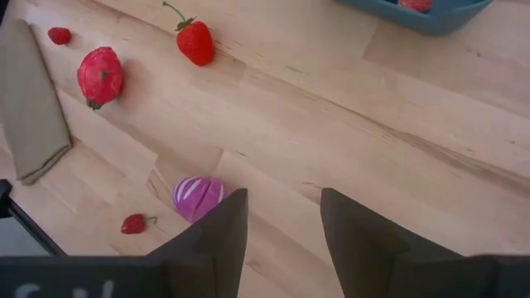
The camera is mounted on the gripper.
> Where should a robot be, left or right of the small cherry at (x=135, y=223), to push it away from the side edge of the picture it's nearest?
left
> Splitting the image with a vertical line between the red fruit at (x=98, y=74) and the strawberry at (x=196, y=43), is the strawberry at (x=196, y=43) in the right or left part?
right
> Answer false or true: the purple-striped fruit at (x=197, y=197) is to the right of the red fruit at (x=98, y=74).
true
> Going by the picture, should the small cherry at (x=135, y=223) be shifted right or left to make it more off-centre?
left
